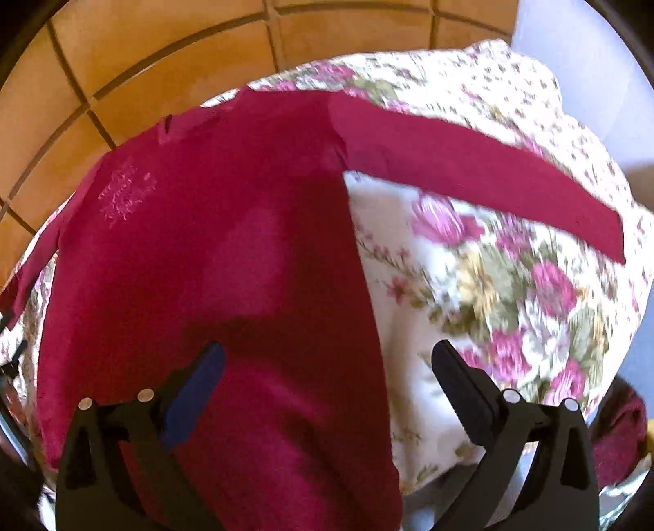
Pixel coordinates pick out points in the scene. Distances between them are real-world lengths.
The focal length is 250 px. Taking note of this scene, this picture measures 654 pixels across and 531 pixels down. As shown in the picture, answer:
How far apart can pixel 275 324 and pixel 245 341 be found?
0.072 ft

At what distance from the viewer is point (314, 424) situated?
12.1 centimetres

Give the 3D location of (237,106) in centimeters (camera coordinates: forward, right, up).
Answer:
(24.7, -11.3, 20.8)

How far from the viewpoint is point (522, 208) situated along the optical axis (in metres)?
0.183

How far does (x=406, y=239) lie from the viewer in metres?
0.179

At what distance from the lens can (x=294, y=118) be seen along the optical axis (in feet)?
0.739

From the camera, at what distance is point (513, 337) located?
13.8cm

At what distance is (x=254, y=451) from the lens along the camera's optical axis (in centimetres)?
11.2

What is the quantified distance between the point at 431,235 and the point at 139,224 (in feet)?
0.869

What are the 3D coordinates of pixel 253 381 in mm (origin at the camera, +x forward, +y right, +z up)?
(132, -43, -63)

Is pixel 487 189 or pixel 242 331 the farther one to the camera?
pixel 487 189

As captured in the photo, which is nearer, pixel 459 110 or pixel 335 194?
pixel 335 194

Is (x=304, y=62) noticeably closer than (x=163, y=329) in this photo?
No

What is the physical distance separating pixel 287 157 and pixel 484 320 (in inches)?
8.03

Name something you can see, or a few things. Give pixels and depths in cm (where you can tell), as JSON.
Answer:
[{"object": "pale wall", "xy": [593, 61]}, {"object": "floral cloth", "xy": [470, 286], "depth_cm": 15.8}]

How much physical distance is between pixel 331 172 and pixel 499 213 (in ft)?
0.518

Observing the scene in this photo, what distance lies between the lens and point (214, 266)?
166 mm

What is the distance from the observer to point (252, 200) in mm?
187
